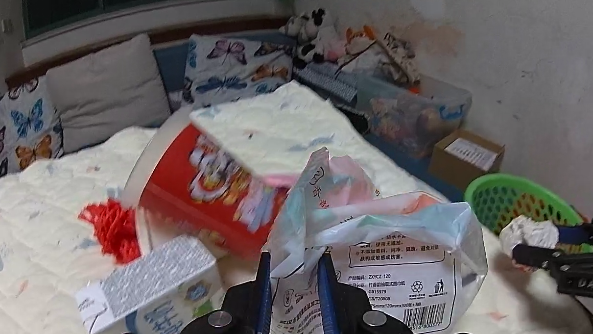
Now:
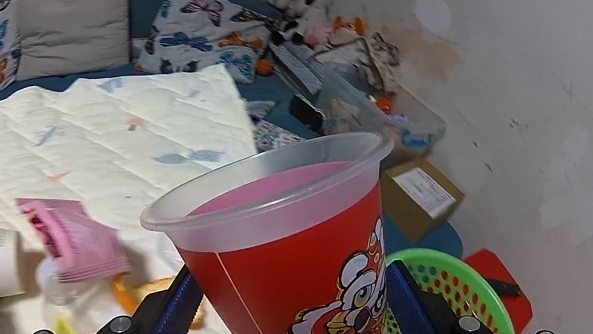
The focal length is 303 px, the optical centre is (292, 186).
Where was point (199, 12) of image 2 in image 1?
[225, 56]
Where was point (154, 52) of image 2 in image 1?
[194, 100]
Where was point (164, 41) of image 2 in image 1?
[200, 89]
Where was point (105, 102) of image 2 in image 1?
[213, 125]
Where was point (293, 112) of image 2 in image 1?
hidden
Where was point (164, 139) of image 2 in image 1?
[281, 138]
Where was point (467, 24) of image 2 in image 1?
[460, 2]
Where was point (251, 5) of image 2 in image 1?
[267, 39]
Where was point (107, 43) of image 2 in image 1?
[148, 101]
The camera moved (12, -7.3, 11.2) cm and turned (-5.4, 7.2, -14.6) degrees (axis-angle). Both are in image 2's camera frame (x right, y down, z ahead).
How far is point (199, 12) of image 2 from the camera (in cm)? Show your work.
Match in image 1: (225, 56)
Lens distortion: too large to triangulate
Estimated depth: about 122.1 cm
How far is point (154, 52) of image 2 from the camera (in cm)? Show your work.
Match in image 1: (194, 100)
Lens distortion: too large to triangulate
Estimated depth: about 120.8 cm
